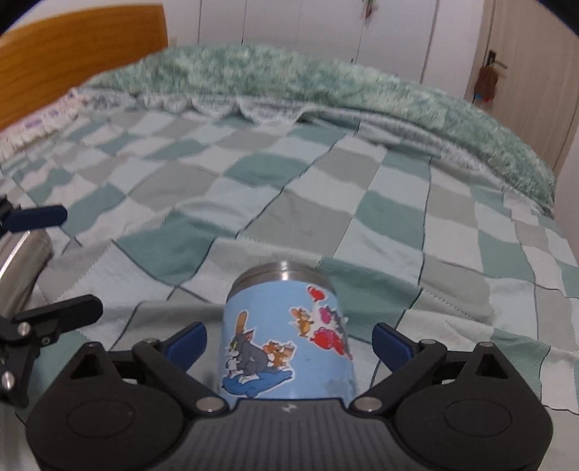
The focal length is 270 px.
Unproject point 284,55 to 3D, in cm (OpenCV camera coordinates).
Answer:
(-2.6, -67.3, 69.6)

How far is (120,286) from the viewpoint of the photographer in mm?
217

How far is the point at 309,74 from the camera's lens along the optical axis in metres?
0.620

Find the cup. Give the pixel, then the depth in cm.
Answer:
[286, 337], 13.0 cm

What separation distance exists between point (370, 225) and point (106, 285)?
0.311 metres

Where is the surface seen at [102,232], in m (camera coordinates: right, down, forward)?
(-0.227, -0.034, 0.263)

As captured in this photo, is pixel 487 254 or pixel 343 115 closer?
pixel 487 254

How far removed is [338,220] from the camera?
324 millimetres

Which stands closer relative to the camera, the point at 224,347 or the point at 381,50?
the point at 224,347

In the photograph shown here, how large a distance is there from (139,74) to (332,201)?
102.6cm

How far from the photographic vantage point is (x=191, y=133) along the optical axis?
503 mm

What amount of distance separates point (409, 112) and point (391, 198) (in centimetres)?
32.0

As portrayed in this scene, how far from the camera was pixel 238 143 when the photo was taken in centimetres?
46.3

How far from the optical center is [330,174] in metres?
0.409

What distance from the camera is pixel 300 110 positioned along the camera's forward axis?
57.7cm

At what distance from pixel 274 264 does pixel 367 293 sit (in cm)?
11.2

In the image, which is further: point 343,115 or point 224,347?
point 343,115

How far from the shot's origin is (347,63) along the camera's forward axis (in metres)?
0.618
